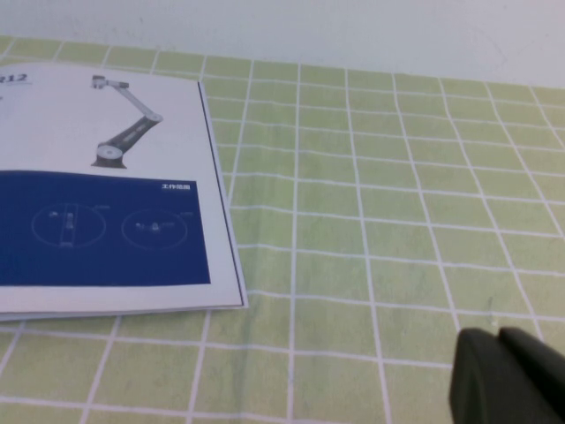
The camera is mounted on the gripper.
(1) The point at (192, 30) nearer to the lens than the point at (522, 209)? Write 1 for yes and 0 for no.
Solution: 0
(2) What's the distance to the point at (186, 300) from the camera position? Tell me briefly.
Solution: About 306 millimeters from the camera.
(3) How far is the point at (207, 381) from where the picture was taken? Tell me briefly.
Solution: About 277 millimeters.
